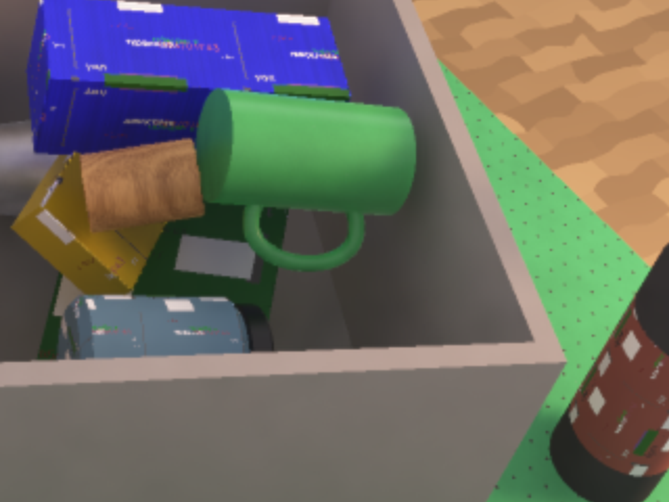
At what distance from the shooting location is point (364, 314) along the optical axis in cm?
90.7

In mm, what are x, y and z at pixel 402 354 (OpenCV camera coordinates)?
(33, 50, 648)

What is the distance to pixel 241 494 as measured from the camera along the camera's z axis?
2.284 feet

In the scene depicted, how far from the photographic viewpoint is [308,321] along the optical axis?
0.94 m

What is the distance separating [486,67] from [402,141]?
162.2 cm

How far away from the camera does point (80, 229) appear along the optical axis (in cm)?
76.8

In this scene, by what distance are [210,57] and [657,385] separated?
33.3 cm

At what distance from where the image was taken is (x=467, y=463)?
72.5cm

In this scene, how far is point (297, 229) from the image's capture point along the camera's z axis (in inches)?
39.24

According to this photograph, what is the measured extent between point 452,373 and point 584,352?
35.4 centimetres

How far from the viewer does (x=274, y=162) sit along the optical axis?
0.74 metres

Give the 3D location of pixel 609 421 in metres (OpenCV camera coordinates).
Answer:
(0.172, 0.106, 0.847)

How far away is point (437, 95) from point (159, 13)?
17.7 cm

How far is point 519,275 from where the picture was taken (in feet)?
2.31
